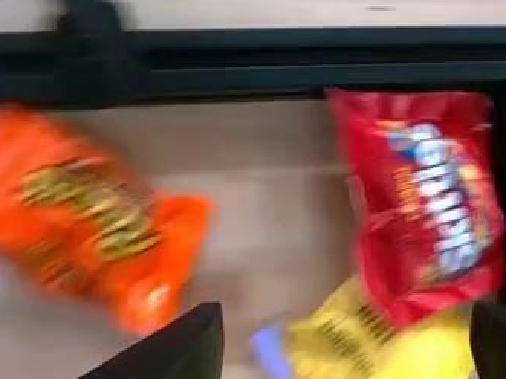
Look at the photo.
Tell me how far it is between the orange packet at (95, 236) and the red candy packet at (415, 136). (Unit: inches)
4.4
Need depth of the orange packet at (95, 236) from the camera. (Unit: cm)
15.3
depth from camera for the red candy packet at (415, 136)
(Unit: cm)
17.7
